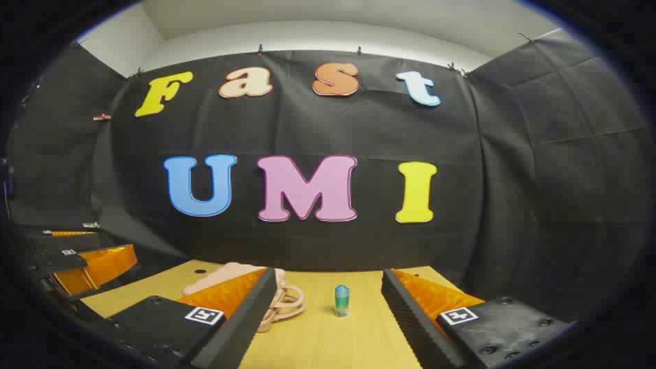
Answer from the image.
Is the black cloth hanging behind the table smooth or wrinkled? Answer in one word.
Wrinkled

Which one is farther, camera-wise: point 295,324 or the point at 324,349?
point 295,324

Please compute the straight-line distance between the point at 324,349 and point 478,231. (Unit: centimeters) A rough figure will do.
91

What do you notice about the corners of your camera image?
The corners are dark, as the wide fisheye view fades to black around the edges.

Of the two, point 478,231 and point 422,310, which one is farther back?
point 478,231

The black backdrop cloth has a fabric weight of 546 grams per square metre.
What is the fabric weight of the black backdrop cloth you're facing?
The black backdrop cloth has a fabric weight of 546 grams per square metre.

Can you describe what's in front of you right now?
I see a light wood-coloured tabletop with a small blue and green object standing on it and a pinkish-beige item with loops lying to its left, partly behind my gripper. My black and orange gripper fingers come in from both sides, and another black and orange device is at the far left. Behind the table hangs a black cloth with large colourful letters spelling 'Fast UMI'.

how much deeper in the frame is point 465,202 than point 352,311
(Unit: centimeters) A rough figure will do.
29

